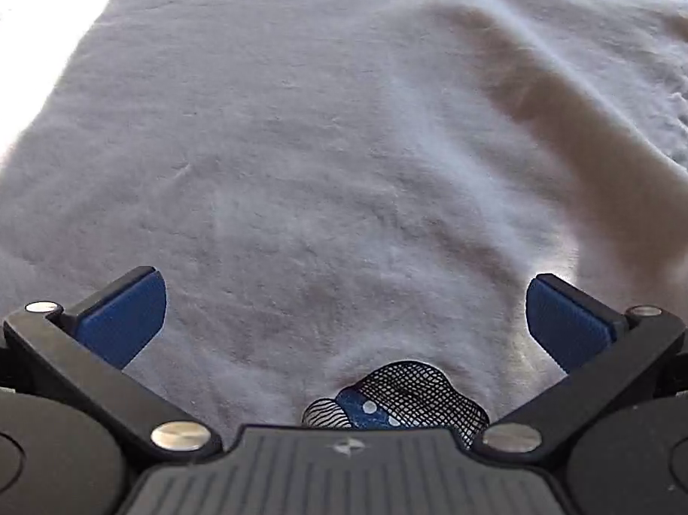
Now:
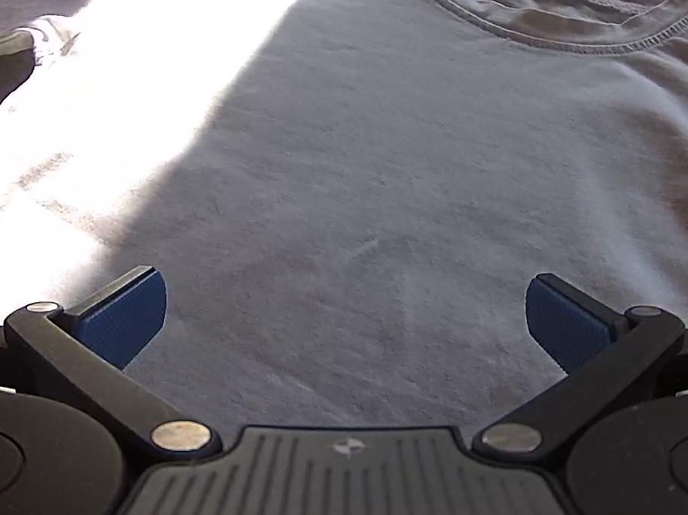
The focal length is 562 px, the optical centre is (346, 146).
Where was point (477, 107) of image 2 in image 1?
[285, 33]
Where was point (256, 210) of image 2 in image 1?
[88, 157]
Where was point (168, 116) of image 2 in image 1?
[20, 91]
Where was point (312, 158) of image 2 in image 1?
[135, 103]
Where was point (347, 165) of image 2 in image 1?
[164, 104]
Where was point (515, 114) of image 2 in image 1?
[321, 33]
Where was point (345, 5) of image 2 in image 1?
out of view
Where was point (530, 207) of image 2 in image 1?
[334, 114]
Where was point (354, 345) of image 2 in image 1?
[173, 263]
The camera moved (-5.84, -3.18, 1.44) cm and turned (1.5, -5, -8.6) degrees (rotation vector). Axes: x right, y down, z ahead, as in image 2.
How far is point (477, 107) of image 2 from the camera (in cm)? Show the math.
Same point in image 1: (285, 33)
Lens distortion: small
Without the rotation = (285, 33) rotated by (-1.5, 5, 8.6) degrees = (351, 45)
Parallax in x = 351 - 477 = -126 px
Pixels from centre = 351 - 346 = 5 px
Depth = (focal length * move right - pixels from centre * move ahead) / parallax = (562 * (-5.84) - 5 * 1.44) / (-126) = (-3282.08 - 7.2) / (-126) = -3289.28 / (-126) = 26.1 cm
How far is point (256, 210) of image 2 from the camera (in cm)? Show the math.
Same point in image 1: (88, 157)
Lens distortion: too large to triangulate
Depth by eye ≈ 23.2 cm
